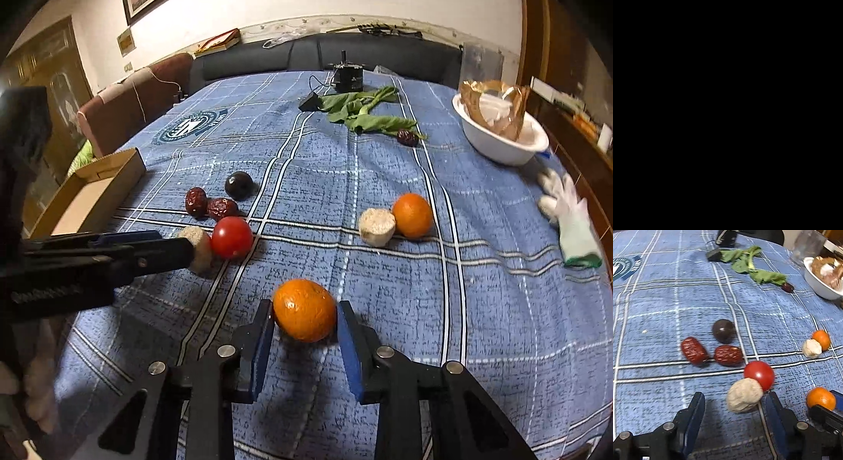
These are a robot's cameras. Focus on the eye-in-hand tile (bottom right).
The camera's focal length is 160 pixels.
Give me the range from the camera to the tomato at (759, 374).
A. 7 centimetres
B. 27 centimetres
C. 51 centimetres
D. 14 centimetres

D. 14 centimetres

Can the hand, opened 1 centimetre, get around the dark round fruit at (723, 330)?
A. No
B. Yes

A. No

Determine whether the dark round fruit at (723, 330) or the pale root at (743, 398) is closer to the camera.
A. the dark round fruit
B. the pale root

B. the pale root

